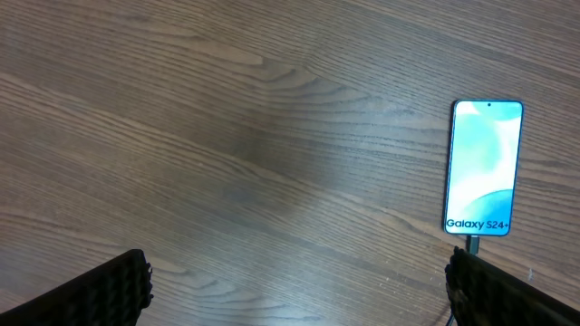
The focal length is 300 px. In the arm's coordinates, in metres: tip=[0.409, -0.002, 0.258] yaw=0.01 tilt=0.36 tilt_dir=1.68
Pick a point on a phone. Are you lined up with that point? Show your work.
Phone: pixel (486, 125)
Where the gripper would land: (297, 171)
Error right in the image: about 0.213 m
Error up in the image: about 0.058 m
Image right, in the arm's axes = (cos(yaw), sin(yaw)) = (cos(0.01), sin(0.01)) = (1.000, 0.010)
Image up, in the arm's axes = (-sin(yaw), cos(yaw)) = (-0.010, 1.000)
Move = error right * image right + error up * image up = 0.213 * (1.000, 0.010) + 0.058 * (-0.010, 1.000) = (0.212, 0.060) m
Target = tip + move = (0.409, -0.002) + (0.212, 0.060) = (0.621, 0.058) m
Distance to move = sqrt(0.212^2 + 0.060^2) = 0.220 m
Lined up (within 0.02 m)? 0.220 >= 0.02, so no
